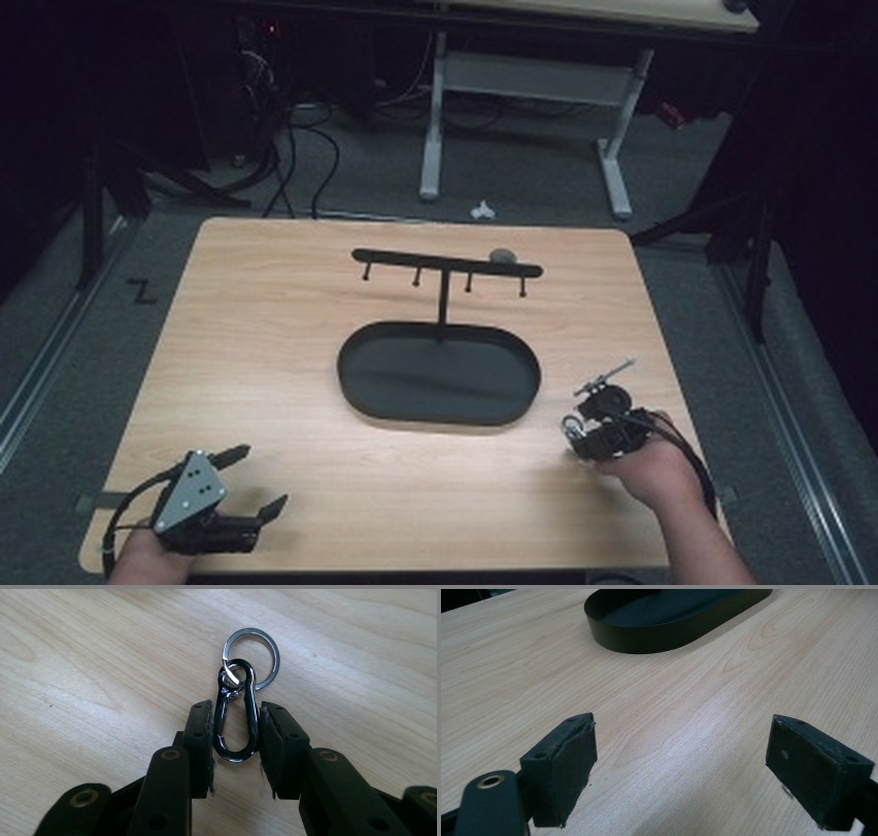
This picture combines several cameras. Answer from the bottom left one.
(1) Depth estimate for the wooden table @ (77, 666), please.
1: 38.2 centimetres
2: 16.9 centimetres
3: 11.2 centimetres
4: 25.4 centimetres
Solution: 3
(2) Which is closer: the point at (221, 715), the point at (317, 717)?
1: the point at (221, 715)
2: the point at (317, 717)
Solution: 1
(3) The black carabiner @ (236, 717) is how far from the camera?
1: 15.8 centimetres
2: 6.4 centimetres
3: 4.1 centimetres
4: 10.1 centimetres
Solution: 4
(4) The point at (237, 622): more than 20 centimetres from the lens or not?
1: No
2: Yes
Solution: 1
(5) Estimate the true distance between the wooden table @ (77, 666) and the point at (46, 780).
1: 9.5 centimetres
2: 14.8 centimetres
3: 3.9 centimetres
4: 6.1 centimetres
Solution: 4
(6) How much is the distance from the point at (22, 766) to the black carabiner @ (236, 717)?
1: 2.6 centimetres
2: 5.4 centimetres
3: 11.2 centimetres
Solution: 3
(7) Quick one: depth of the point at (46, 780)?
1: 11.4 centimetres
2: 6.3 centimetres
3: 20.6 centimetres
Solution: 1
